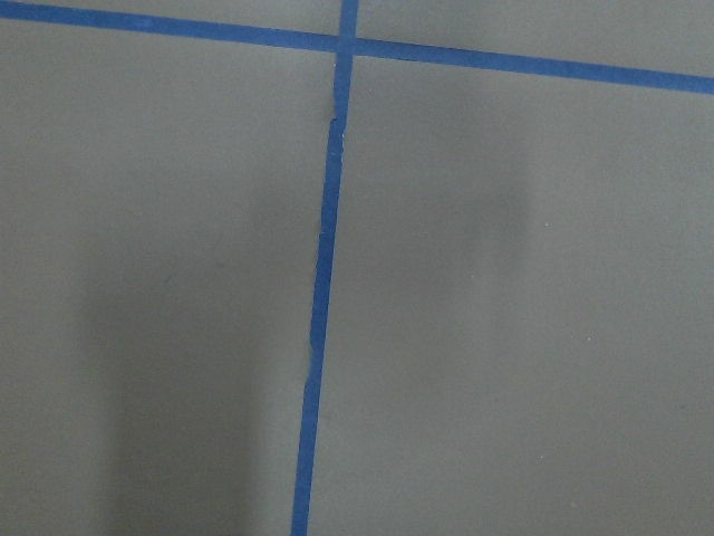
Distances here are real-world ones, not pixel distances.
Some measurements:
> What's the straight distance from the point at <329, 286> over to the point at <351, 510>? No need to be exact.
14 centimetres
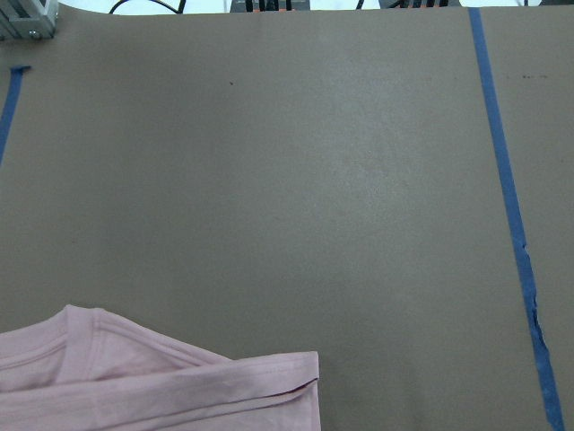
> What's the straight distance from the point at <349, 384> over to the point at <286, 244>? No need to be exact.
10 centimetres
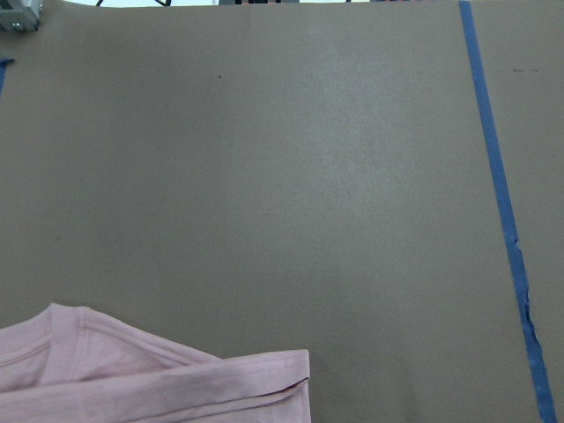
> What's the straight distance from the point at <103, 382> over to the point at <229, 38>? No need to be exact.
28 centimetres
